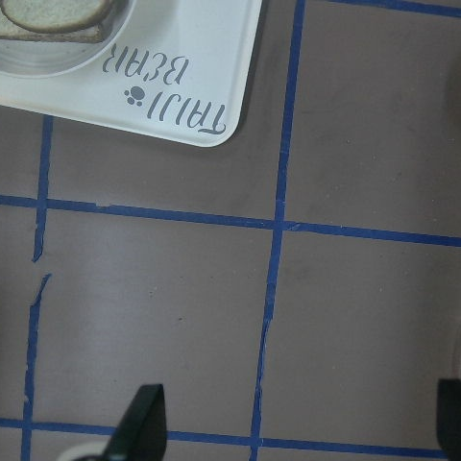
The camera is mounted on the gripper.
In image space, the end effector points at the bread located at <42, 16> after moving up.
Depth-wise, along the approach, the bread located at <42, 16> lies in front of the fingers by 0.270 m.
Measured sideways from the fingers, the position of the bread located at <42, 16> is 0.215 m to the left.
